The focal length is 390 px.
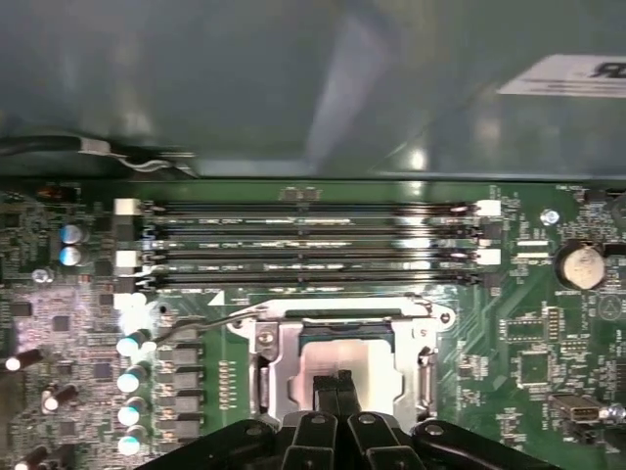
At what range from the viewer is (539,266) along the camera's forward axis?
18.4 cm

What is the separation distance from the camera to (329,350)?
0.547 feet

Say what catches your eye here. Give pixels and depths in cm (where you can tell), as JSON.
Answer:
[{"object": "thin wire locking lever", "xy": [197, 324]}, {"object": "coin battery", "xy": [579, 265], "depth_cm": 17.9}, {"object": "silvery cpu cover", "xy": [284, 370], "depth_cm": 16.6}]

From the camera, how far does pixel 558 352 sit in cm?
18.5

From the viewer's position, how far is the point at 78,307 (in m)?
0.165

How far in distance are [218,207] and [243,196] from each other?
0.45 inches

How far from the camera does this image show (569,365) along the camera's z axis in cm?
18.6

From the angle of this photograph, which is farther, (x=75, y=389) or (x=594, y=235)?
(x=594, y=235)

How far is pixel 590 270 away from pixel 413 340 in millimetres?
91

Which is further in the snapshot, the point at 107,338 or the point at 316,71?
the point at 107,338

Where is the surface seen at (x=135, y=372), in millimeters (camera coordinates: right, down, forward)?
(-74, 56, 161)

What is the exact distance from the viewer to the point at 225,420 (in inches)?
6.73

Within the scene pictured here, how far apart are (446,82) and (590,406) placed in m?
0.176

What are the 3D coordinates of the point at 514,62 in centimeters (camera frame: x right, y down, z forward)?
(3.4, -2.9, 6.4)

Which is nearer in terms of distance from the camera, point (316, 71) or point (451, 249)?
point (316, 71)

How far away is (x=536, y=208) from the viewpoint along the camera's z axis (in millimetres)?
183

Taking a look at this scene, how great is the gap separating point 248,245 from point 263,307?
2.8 centimetres

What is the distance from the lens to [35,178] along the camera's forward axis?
0.163 meters
